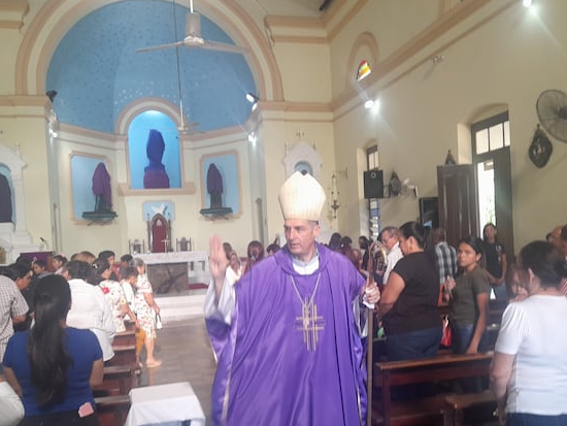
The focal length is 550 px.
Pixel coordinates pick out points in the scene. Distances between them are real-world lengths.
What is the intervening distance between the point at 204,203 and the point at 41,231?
567cm

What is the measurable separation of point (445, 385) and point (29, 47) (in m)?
12.9

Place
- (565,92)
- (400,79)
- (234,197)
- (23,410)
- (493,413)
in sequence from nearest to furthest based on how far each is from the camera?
(23,410), (493,413), (565,92), (400,79), (234,197)

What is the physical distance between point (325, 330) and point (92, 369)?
1171 mm

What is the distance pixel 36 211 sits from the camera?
1337cm

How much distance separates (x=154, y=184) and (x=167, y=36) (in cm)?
446

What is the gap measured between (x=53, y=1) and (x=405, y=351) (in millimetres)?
13154

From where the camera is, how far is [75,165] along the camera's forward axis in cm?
1623

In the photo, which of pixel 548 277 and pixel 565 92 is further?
pixel 565 92

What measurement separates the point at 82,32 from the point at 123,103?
9.73ft

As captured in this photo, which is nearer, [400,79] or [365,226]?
[400,79]

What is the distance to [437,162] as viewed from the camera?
9.68 meters

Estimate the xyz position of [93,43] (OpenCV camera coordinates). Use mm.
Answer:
(-5220, -4639, 15766)

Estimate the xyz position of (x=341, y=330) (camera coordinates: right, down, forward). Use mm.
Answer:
(305, 616, 2866)

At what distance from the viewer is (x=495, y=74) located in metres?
8.00

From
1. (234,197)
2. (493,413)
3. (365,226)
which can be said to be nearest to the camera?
(493,413)

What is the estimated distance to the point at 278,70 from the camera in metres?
14.8

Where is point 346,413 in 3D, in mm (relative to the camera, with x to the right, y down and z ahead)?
(322, 1014, 2757)

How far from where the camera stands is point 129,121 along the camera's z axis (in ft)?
58.2

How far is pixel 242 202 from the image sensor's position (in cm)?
1716

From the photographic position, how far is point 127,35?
16287 mm

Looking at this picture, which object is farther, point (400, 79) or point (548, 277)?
point (400, 79)

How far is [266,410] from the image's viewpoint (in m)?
2.72
